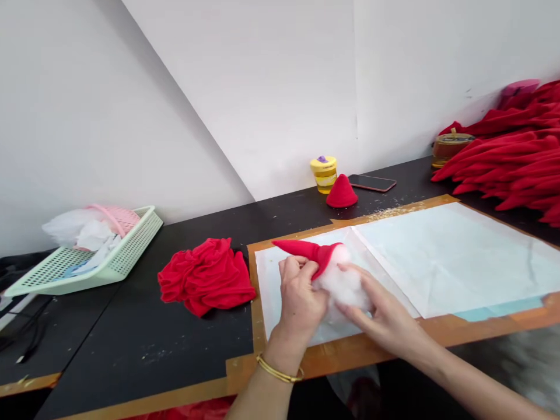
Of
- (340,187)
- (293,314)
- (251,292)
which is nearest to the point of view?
(293,314)

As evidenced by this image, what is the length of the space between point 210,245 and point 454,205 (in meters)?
0.589

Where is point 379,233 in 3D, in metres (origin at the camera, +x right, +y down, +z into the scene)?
(0.237, 0.073, 0.429)

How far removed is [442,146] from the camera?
1.754 ft

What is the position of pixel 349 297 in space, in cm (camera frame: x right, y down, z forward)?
(9.0, 14.9, 23.4)

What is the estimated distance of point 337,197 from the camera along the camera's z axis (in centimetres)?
51.7

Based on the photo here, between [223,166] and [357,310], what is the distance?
1.910 feet

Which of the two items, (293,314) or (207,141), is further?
(207,141)

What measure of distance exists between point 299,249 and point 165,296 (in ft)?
0.988

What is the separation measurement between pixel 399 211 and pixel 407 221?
0.159 ft

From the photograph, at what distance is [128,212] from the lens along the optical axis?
63.3 cm

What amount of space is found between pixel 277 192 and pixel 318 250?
0.440m

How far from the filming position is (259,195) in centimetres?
70.6

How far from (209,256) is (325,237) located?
0.903ft

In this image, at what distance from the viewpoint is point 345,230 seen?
466 millimetres

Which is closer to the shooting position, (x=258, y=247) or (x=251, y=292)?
(x=251, y=292)

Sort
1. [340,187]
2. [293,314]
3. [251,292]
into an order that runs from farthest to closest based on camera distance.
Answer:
1. [340,187]
2. [251,292]
3. [293,314]

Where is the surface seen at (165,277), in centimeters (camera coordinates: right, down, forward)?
(-21.5, 17.0, 35.0)

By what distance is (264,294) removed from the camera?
379 millimetres

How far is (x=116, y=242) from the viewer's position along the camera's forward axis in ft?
1.762

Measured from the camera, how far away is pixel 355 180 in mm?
724

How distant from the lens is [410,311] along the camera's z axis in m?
0.286
